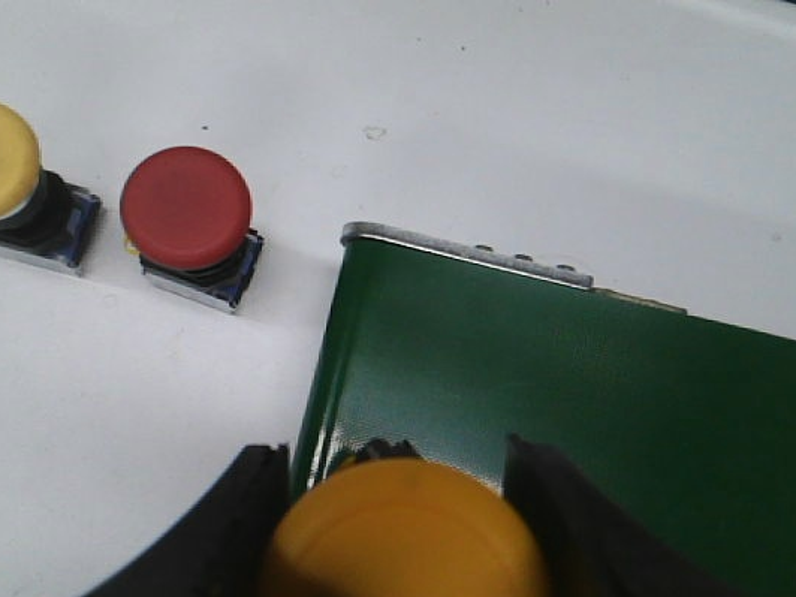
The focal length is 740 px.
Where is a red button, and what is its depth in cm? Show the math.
Location: (184, 202)
Edges: (120, 207), (250, 207)
Apparent size = 250 - 120 = 130 px
True size ≈ 3.8 cm
Depth = focal length * true size / apparent size = 740 * 3.8 / 130 = 21.6 cm
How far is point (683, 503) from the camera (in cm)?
22.9
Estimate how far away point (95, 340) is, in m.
0.29
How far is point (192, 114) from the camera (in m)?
0.31
